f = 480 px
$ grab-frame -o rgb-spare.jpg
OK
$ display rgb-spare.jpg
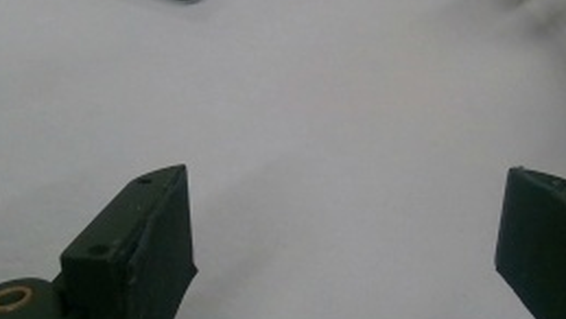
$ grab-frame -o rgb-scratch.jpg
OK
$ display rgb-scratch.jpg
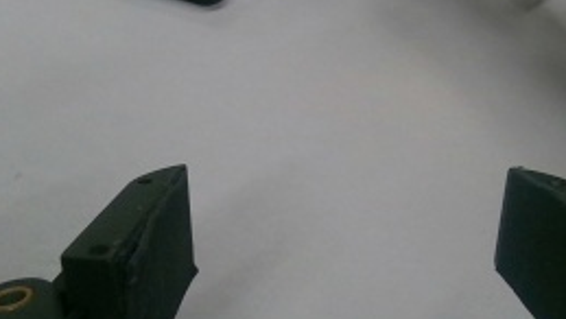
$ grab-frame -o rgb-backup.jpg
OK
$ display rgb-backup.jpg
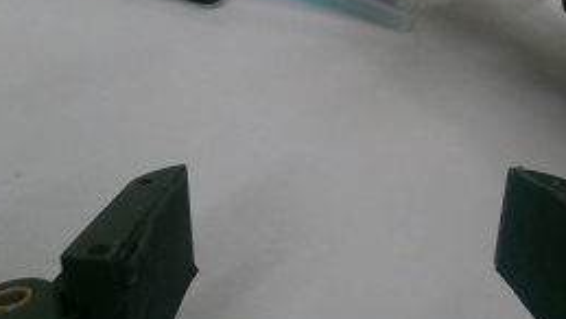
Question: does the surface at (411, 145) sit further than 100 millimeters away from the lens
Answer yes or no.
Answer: Yes.

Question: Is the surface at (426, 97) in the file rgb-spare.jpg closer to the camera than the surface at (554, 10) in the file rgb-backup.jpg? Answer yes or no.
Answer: Yes.

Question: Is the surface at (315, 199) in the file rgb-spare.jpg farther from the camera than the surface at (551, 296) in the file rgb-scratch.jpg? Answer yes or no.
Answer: Yes.

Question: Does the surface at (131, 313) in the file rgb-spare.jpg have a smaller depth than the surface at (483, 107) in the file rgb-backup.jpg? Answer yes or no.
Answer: Yes.

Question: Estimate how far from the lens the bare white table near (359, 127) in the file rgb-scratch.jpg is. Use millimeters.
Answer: 210

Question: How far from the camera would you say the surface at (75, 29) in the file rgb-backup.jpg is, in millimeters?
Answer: 182

